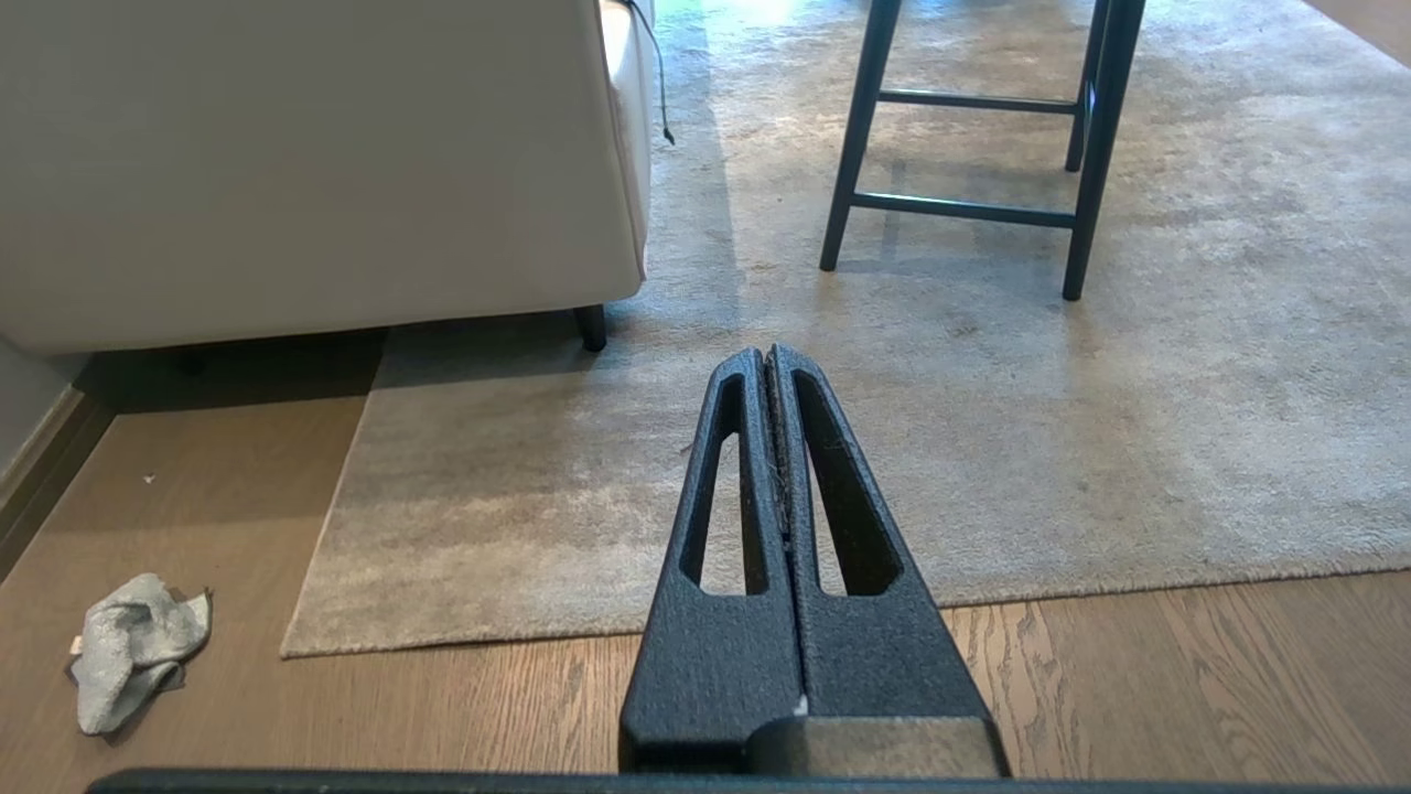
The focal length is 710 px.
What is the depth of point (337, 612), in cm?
82.9
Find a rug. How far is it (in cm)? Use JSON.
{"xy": [1133, 439], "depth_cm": 89.8}
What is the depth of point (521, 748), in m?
0.725
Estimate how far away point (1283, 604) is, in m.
0.761
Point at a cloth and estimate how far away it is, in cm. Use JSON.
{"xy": [144, 630], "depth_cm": 79.4}
